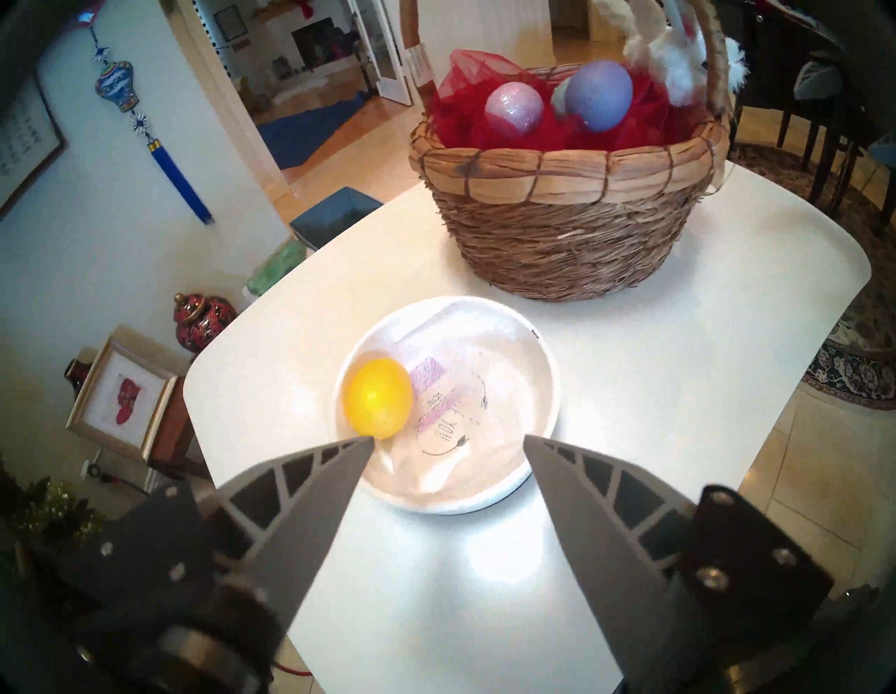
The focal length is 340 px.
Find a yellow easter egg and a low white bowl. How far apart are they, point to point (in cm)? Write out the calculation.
Yellow easter egg: pixel (378, 398), depth: about 20.4 cm
Low white bowl: pixel (480, 365), depth: about 24.2 cm
Offset in the image plane: about 6.8 cm
Depth offset = 24.2 - 20.4 = 3.8 cm
Total distance = sqrt(offset in the image plane^2 + depth offset^2) = sqrt(6.8^2 + 3.8^2) = 7.8 cm
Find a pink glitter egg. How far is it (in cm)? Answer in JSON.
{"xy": [515, 107], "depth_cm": 21.3}
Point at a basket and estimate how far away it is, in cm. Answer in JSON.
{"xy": [567, 225], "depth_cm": 20.4}
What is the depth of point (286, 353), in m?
0.320
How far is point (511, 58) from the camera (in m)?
2.527
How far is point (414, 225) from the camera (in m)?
0.392
